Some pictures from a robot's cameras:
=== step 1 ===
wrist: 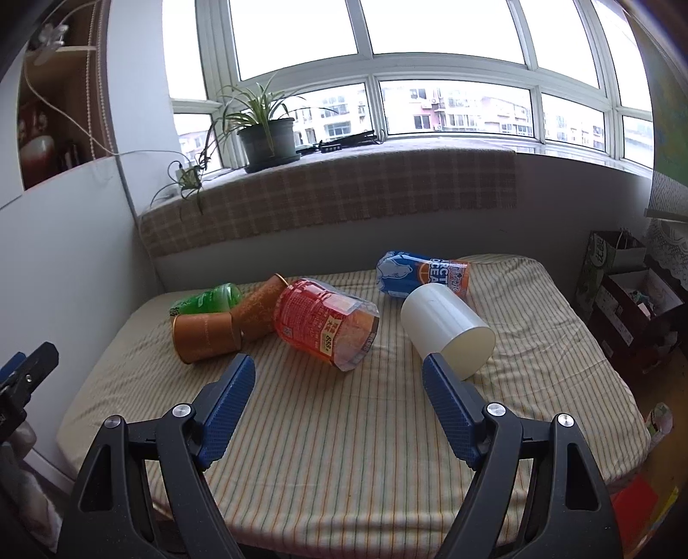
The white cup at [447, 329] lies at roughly twenty-two centimetres from the camera.
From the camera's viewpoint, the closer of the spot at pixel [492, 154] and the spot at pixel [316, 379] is the spot at pixel [316, 379].
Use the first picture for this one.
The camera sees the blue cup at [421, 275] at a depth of thirty-three centimetres.
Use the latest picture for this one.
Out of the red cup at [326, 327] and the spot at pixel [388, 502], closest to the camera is the spot at pixel [388, 502].
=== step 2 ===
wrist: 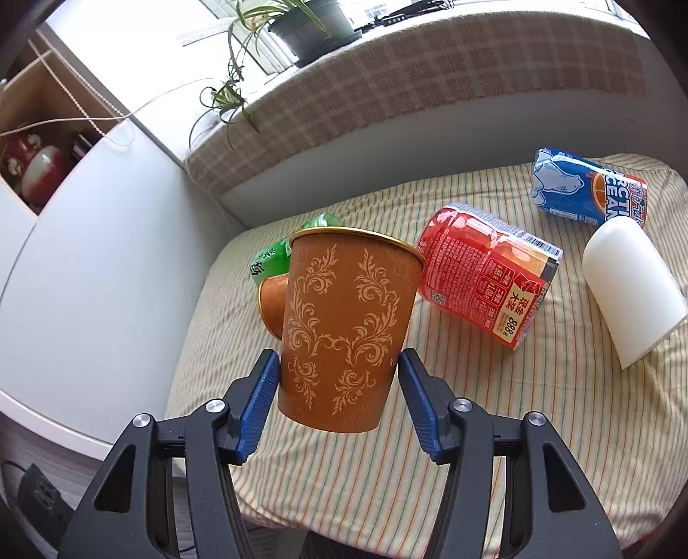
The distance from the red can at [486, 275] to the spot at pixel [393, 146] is thirty-three centimetres.
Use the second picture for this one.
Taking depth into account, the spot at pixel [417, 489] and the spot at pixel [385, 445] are five centimetres apart.
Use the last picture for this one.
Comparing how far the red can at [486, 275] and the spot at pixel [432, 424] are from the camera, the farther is the red can at [486, 275].
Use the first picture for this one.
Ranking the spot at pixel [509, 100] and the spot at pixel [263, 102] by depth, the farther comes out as the spot at pixel [509, 100].
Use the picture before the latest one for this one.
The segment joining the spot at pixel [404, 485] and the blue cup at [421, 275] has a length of twenty-four centimetres.
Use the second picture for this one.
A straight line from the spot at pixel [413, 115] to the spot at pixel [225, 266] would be forty-three centimetres long.
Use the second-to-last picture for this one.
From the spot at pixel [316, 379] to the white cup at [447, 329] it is fifteen centimetres.
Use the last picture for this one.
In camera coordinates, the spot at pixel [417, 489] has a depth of fifteen centimetres.
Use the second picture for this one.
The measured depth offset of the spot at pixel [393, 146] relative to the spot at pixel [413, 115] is six centimetres.
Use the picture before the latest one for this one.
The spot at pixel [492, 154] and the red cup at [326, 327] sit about forty-seven centimetres from each other.
